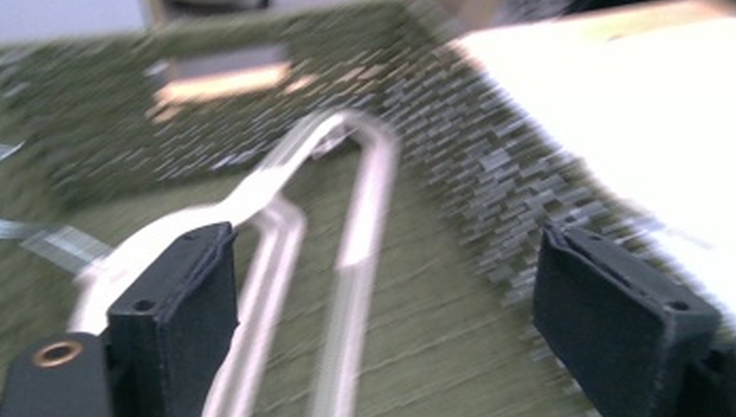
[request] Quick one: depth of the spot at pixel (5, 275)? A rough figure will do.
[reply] Roughly 19 centimeters.
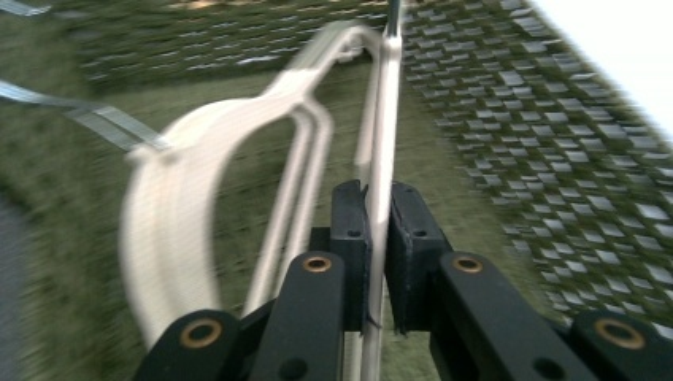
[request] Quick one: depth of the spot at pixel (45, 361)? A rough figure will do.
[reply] Roughly 12 centimeters.
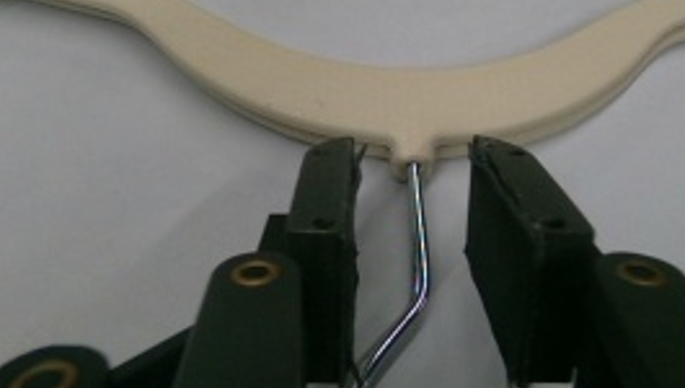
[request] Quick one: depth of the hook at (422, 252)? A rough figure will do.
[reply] Roughly 11 centimeters.
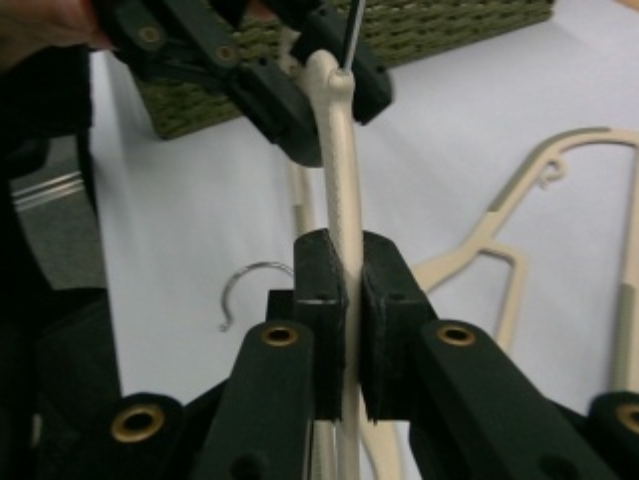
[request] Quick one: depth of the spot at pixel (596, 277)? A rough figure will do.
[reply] Roughly 24 centimeters.
